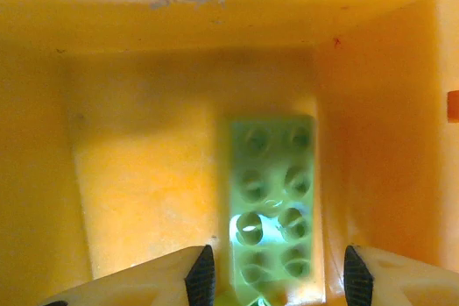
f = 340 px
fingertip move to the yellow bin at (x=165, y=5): 0.024 m left, then 0.066 m up, then 0.007 m forward
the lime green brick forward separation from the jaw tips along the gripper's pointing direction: 0.036 m
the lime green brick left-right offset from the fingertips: 0.003 m left
